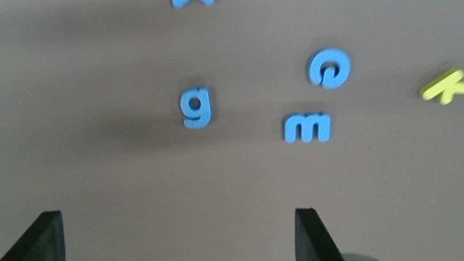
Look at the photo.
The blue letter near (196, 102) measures 0.024m across.
